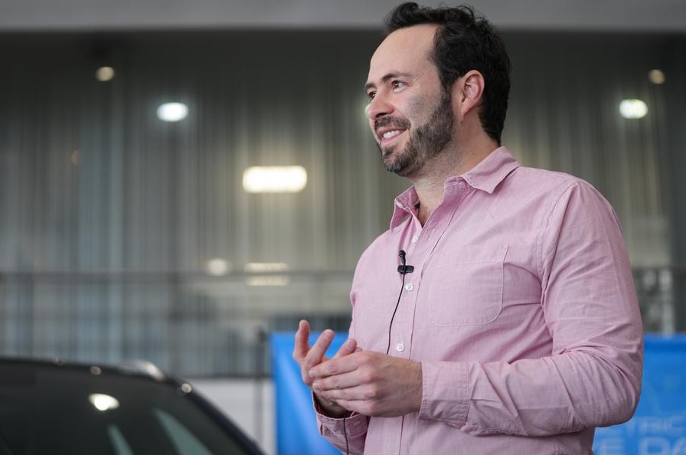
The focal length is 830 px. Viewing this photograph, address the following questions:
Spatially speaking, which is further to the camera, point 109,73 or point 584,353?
point 109,73

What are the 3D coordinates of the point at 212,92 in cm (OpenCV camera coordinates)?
(-142, -147, 903)

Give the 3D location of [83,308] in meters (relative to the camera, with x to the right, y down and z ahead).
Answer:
(-2.75, 0.85, 8.76)

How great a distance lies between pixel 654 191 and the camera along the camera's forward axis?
9125 millimetres

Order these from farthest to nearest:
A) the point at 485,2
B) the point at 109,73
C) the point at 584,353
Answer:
the point at 109,73 → the point at 485,2 → the point at 584,353

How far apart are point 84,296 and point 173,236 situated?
44.2 inches

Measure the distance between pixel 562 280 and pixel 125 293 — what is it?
26.4ft

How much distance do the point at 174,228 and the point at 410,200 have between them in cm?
760

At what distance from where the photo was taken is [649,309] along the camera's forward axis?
866cm

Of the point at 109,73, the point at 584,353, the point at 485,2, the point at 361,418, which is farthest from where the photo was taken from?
the point at 109,73

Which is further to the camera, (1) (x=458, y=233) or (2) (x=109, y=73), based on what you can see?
(2) (x=109, y=73)

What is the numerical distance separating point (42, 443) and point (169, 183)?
7.14m

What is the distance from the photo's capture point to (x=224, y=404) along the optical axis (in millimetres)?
7801

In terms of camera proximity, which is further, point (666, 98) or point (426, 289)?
point (666, 98)

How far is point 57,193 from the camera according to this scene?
8.84m

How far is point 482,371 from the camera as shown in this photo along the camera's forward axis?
3.85 ft

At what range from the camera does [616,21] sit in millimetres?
7883

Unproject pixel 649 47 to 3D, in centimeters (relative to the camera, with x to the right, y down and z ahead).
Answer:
(342, -201, 923)

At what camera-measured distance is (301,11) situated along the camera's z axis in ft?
25.7

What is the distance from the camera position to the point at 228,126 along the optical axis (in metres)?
9.00

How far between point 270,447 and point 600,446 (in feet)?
14.3

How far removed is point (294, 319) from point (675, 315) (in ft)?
13.3

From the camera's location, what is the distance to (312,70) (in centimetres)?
916
